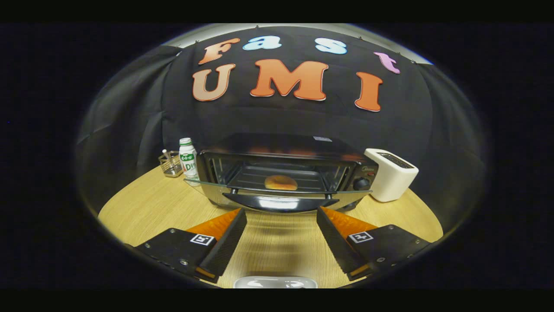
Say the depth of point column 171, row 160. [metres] Maybe 0.446 m.
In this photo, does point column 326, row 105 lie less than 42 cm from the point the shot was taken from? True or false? false
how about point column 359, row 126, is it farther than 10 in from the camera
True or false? true
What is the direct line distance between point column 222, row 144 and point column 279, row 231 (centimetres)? It's about 26.5 cm.
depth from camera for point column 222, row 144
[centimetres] I'd say 30.8 cm.
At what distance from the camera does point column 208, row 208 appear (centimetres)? 33.8 cm.
